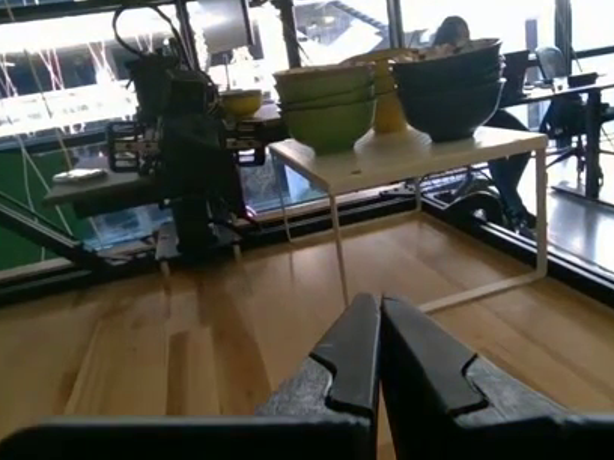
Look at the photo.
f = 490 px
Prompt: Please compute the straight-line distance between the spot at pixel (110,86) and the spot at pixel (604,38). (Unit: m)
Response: 3.89m

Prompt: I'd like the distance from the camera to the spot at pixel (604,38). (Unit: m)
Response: 3.94m

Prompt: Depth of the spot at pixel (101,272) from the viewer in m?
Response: 0.73m

